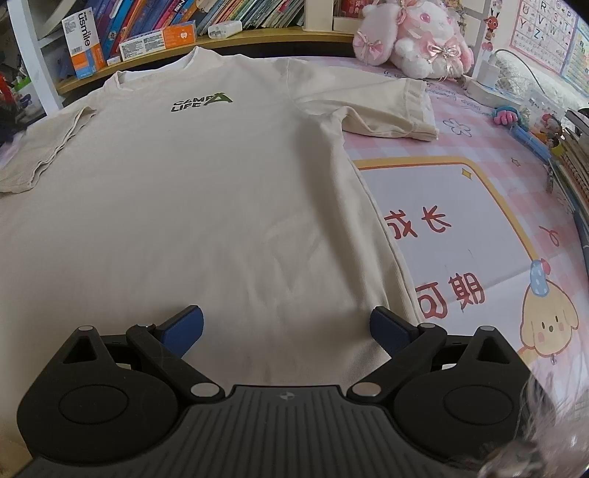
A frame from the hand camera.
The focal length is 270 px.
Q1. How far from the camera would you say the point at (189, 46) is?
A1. 37.7 centimeters

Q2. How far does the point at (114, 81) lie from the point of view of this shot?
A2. 36.0 centimeters

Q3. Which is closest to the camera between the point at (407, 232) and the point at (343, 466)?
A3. the point at (343, 466)

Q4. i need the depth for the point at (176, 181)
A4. 22.1 centimeters

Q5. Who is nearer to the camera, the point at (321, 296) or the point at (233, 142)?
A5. the point at (321, 296)

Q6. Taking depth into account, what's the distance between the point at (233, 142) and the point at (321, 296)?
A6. 17.3 centimeters

